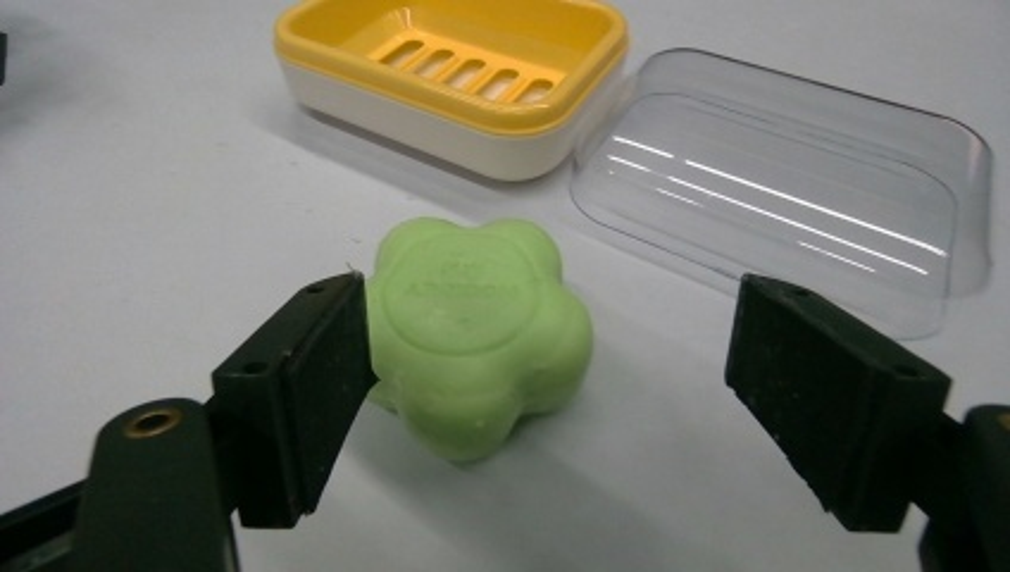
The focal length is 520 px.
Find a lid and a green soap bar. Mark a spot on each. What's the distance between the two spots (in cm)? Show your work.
Lid: pixel (765, 172), depth ≈ 20.3 cm
Green soap bar: pixel (477, 322), depth ≈ 11.9 cm
Offset in the image plane ≈ 12.1 cm
Depth offset = 20.3 - 11.9 = 8.4 cm
Distance = sqrt(offset in the image plane^2 + depth offset^2) = sqrt(12.1^2 + 8.4^2) = 14.7 cm
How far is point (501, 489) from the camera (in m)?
0.131
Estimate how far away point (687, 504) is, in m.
0.129
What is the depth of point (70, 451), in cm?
13.7
